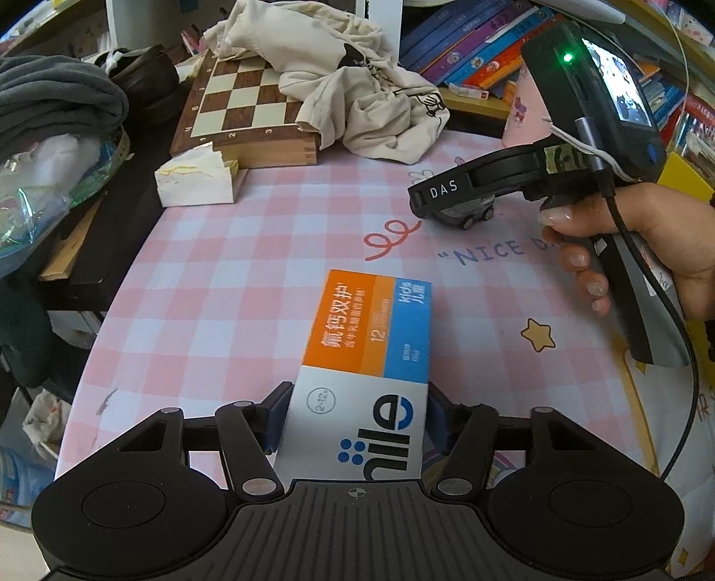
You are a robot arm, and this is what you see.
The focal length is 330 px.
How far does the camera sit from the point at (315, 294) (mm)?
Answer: 205
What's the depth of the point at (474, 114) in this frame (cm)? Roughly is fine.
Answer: 43
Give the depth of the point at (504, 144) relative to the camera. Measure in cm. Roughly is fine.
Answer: 38
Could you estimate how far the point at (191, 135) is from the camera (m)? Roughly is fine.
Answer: 0.26
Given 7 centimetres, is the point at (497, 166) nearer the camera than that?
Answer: No.
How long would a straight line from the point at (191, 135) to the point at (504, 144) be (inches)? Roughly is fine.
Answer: 15
